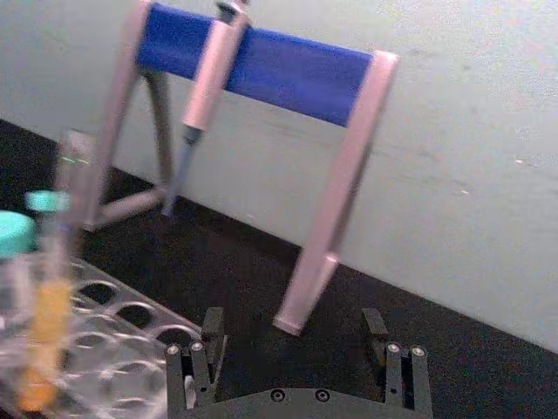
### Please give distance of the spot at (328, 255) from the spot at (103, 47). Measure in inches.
19.0 in

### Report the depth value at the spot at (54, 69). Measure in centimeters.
60.4 cm

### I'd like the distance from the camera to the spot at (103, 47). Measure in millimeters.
549 mm

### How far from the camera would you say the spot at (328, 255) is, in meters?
0.460 m

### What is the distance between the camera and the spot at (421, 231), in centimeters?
44.1 cm

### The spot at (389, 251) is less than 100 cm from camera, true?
yep

